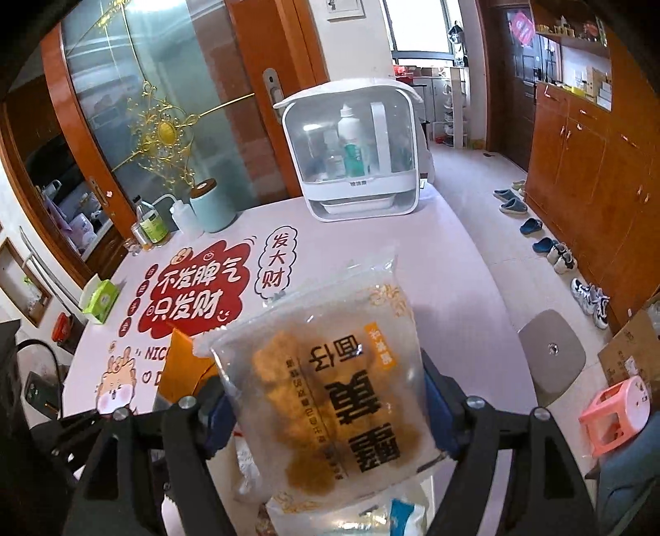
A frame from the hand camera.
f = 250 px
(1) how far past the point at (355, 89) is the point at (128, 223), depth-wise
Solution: Around 37.9 cm deeper.
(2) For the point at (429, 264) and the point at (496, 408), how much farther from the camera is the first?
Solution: 18.1 cm, approximately.
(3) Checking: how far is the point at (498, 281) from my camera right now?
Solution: I'd estimate 116.6 cm.
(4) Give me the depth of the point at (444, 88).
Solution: Around 202.6 cm.
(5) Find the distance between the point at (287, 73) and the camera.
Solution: It's roughly 43.3 cm from the lens.
